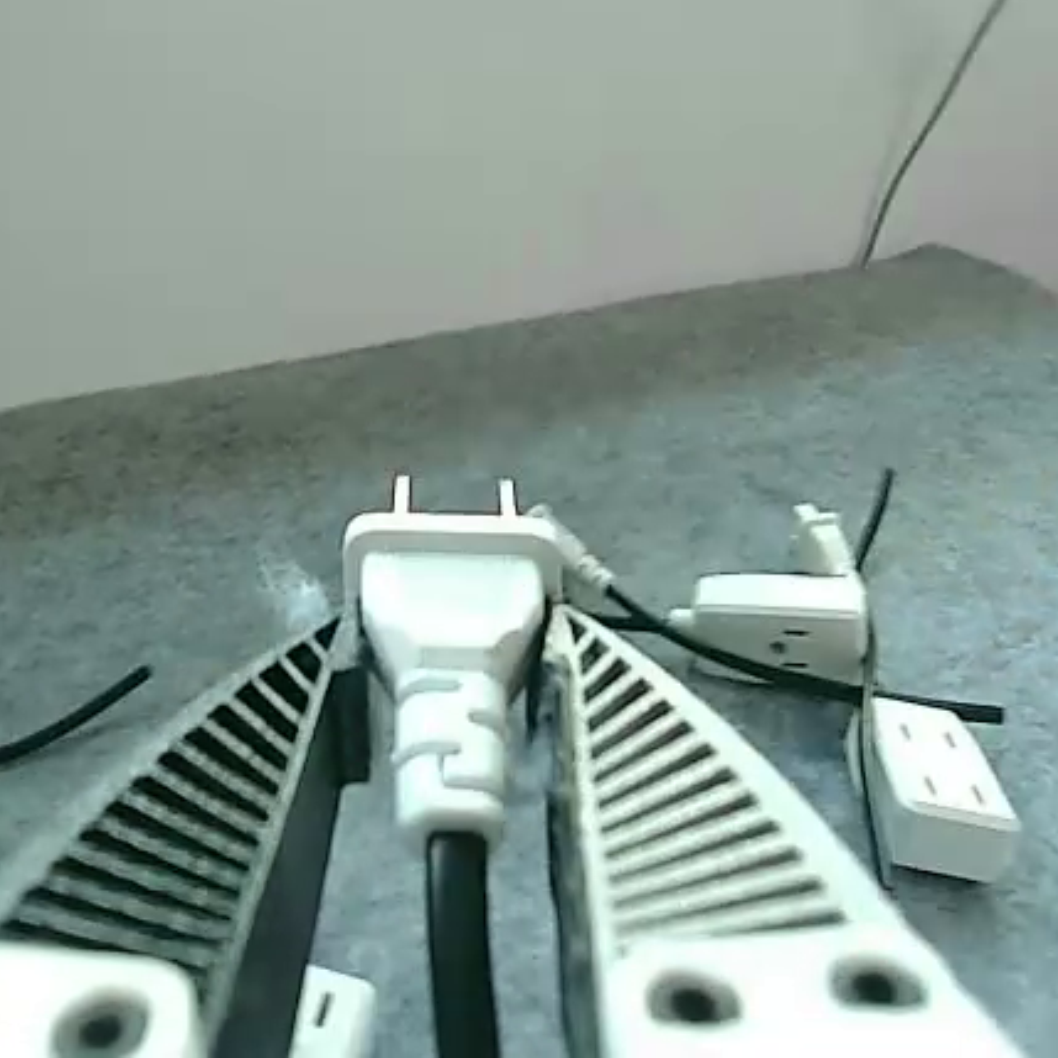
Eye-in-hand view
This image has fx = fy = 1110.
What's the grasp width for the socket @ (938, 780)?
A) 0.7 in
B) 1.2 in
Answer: B)
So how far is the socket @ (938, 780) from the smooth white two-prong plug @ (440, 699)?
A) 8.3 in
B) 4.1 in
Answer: A)
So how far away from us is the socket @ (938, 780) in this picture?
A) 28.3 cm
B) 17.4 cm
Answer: A)
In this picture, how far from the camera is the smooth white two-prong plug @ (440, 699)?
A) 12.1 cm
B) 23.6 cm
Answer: A)
